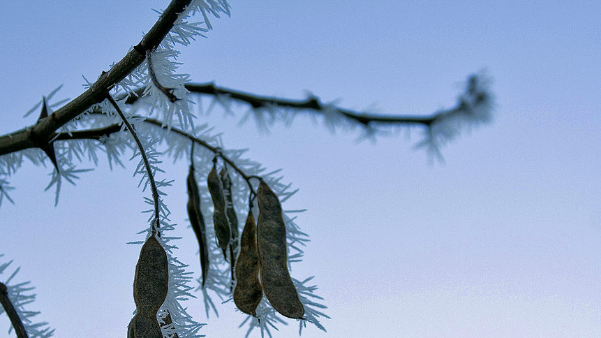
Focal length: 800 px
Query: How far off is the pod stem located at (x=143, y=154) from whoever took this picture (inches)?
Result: Maybe 15.3 inches.
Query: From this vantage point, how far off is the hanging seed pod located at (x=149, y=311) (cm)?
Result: Approximately 37.6 centimetres.
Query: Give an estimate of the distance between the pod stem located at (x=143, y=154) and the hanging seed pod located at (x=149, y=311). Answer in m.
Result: My estimate is 0.076 metres.
